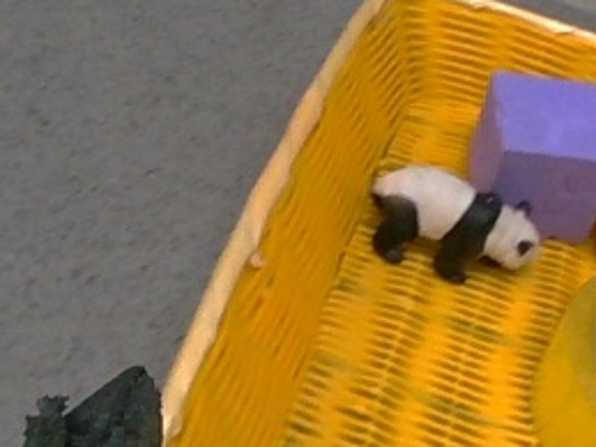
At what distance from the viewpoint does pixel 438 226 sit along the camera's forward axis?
413 mm

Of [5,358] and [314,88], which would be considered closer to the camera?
[5,358]

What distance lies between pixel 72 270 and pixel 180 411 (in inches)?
5.64

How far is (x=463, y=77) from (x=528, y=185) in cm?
11.4

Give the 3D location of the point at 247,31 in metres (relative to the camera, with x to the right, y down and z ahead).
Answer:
(-0.028, -0.113, 0.555)

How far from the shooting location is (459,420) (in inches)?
14.97

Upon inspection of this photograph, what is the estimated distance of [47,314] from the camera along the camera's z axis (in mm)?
398

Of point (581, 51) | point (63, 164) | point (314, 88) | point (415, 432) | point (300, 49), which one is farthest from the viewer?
point (300, 49)

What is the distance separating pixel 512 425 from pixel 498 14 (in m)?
0.237

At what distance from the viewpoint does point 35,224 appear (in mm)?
431

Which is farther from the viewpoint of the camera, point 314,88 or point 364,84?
point 364,84

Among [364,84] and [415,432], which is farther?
[364,84]

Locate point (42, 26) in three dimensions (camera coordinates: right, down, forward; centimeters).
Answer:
(-13.7, -10.7, 53.1)

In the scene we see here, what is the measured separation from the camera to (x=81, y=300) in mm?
405

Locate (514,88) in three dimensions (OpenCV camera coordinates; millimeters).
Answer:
(105, -66, 438)

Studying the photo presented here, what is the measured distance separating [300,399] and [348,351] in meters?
0.033

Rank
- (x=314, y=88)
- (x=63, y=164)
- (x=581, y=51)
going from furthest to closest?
(x=581, y=51) > (x=63, y=164) > (x=314, y=88)

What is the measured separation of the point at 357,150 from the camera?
45.3 cm

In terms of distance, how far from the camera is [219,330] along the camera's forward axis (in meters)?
0.316

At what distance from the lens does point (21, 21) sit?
53.2cm

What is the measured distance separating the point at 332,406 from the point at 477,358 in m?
0.074

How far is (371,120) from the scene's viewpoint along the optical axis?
470 millimetres

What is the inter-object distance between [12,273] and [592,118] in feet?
0.890
